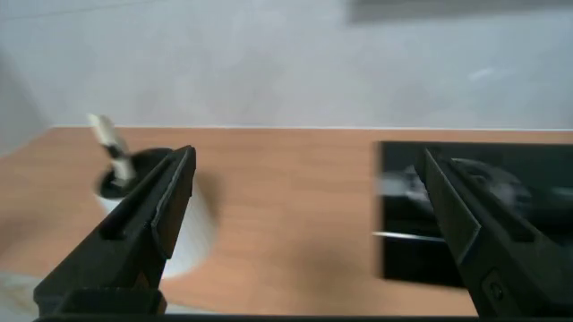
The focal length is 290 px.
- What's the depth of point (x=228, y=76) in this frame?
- ~89.6 cm
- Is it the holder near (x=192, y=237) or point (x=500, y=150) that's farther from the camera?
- point (x=500, y=150)
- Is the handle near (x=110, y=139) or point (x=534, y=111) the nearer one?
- the handle near (x=110, y=139)
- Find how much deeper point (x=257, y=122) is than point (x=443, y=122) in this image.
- ~13.4 cm
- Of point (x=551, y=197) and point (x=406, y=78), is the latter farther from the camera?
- yes
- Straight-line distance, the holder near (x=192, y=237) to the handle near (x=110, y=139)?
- ~21.7 cm
